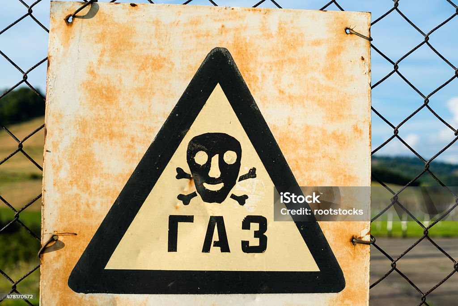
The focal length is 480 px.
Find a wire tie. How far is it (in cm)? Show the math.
Location: (357, 34)
Endpoints: (345, 29), (372, 40)
Span in the image = sqrt((372 - 345)^2 + (40 - 29)^2) = 29 px
Real span ≈ 3.4 cm
Depth = focal length * real span / span in the image = 480 * 3.4 / 29 = 56.3 cm
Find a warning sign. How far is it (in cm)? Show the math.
Location: (208, 206)
Endpoints: (163, 293), (256, 107)
Span in the image = sqrt((256 - 163)^2 + (293 - 107)^2) = 208 px
Real span ≈ 22.8 cm
Depth = focal length * real span / span in the image = 480 * 22.8 / 208 = 52.6 cm
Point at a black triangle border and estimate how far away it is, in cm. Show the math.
Location: (148, 178)
Endpoints: (155, 293), (253, 100)
Span in the image = sqrt((253 - 155)^2 + (293 - 100)^2) = 216 px
Real span ≈ 23.8 cm
Depth = focal length * real span / span in the image = 480 * 23.8 / 216 = 52.9 cm
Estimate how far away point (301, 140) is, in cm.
54.8
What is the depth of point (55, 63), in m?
0.538
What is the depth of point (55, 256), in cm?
52.9
